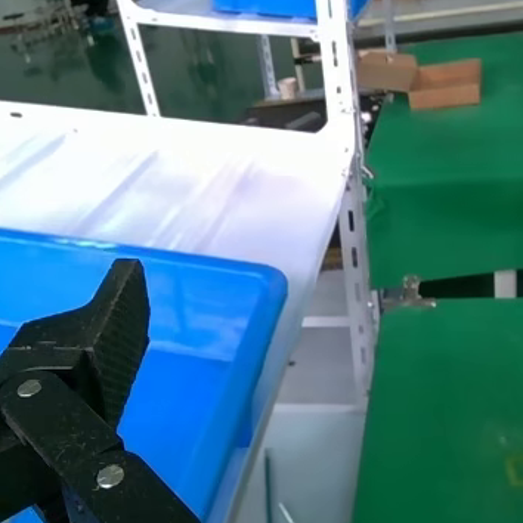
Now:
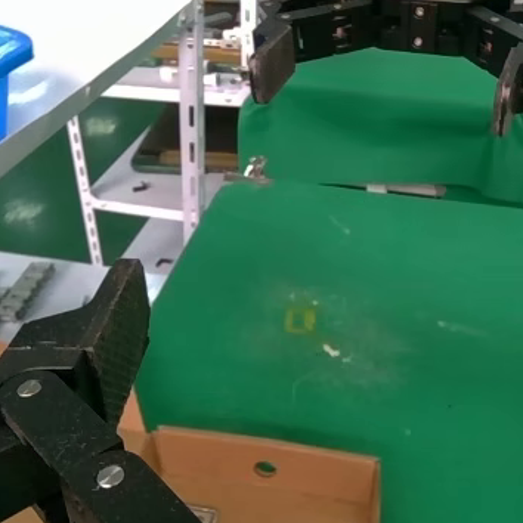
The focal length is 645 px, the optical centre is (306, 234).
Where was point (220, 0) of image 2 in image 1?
[301, 99]
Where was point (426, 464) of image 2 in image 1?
out of view
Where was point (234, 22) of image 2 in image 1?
[321, 120]
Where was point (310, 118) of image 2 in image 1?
[431, 213]
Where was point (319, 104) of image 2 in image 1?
[439, 197]
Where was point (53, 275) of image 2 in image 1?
hidden
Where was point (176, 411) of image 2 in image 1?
out of view
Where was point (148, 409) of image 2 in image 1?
out of view
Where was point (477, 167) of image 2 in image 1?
out of view
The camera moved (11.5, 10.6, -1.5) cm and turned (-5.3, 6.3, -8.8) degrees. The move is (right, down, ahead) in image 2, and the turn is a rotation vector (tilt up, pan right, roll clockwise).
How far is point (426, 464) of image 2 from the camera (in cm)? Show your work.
In image 1: out of view, so can't triangulate
Depth ≈ 54.9 cm
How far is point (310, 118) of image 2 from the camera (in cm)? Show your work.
In image 1: (431, 213)
Lens distortion: small
Without the rotation = (431, 213) rotated by (5.3, -6.3, 8.8) degrees = (366, 168)
Disparity in x = 366 − 310 = 56 px
Pixels from centre = 366 − 306 = 60 px
Depth = (focal length × move right − pixels from centre × move ahead) / disparity = (645 × 11.5 − 60 × (-1.5)) / 56 = (7417.5 − (-90)) / 56 = 7507.5 / 56 = 134.1 cm
